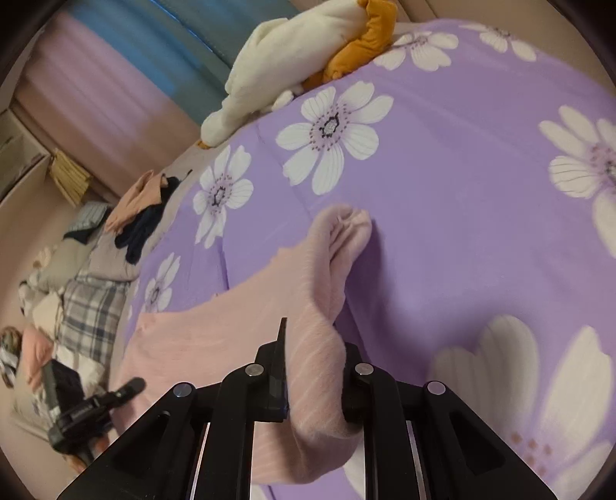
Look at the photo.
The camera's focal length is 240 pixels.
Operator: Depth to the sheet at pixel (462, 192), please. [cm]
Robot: 18.7
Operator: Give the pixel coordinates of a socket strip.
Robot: socket strip not visible
